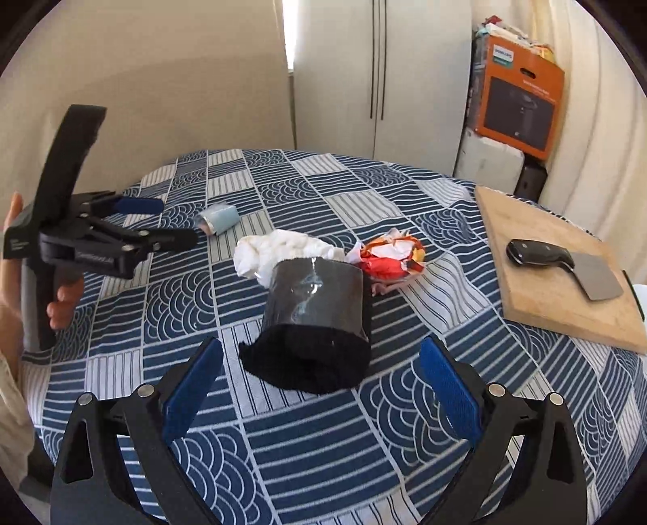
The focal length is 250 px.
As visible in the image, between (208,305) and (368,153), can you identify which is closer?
(208,305)

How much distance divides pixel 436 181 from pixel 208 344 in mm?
387

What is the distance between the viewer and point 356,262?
18.0 cm

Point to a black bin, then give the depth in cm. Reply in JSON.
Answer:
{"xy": [319, 319], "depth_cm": 11.6}

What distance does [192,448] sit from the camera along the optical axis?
11.2 centimetres

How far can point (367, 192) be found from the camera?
32.2cm

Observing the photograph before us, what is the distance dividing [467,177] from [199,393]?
138.1 centimetres

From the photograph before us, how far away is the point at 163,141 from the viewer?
0.428 metres

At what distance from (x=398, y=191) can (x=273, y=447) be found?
32.3 centimetres

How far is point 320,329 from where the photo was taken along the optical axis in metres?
0.114

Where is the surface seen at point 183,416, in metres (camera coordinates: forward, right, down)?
(0.066, -0.046, 0.050)

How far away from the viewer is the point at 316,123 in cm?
130.3

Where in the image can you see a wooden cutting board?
(566,278)

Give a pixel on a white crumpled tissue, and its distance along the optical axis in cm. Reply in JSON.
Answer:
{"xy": [283, 248], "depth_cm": 18.3}

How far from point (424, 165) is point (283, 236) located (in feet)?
4.589

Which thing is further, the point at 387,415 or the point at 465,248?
the point at 465,248

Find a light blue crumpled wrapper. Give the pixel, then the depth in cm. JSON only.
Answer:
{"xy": [218, 217], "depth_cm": 25.0}

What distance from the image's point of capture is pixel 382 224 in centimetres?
26.6

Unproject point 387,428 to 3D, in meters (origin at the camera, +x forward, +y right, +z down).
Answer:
(0.124, 0.042, 0.096)

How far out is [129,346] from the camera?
6.36 inches

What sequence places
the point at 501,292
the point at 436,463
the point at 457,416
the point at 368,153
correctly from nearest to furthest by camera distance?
1. the point at 457,416
2. the point at 436,463
3. the point at 501,292
4. the point at 368,153
